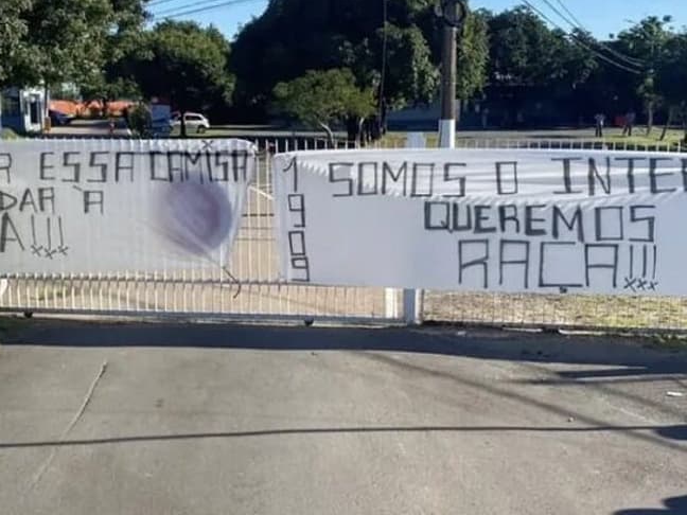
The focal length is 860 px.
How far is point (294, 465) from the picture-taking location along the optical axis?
4.68 metres

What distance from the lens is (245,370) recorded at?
645 centimetres

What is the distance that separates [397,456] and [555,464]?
2.84ft

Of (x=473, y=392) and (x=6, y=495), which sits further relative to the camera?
(x=473, y=392)

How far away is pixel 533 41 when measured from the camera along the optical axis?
73203mm

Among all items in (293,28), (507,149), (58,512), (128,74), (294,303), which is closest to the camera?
(58,512)

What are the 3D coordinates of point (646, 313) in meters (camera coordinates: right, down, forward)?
(3.15, 0.58, 9.10)

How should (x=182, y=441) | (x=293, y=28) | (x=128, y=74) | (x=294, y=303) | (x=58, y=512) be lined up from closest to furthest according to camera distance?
(x=58, y=512) → (x=182, y=441) → (x=294, y=303) → (x=293, y=28) → (x=128, y=74)

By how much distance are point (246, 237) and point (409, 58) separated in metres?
29.8

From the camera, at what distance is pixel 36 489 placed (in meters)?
4.27

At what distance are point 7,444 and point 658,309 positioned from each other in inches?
278

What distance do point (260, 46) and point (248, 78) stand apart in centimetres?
182

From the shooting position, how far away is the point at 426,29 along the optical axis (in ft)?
124

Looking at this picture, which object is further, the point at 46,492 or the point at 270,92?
the point at 270,92

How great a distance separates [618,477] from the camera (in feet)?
15.3

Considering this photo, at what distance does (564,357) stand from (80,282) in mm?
4777

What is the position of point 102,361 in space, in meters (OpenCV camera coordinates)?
(-1.89, 0.82, 6.63)

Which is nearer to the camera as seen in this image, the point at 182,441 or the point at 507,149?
the point at 182,441

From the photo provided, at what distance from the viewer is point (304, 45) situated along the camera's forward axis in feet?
129

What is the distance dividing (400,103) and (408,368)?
33.7m

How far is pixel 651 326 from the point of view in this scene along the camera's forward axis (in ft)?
26.3

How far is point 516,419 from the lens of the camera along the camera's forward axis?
554cm

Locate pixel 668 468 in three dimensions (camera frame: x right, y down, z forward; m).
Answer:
(1.77, 1.15, 4.79)
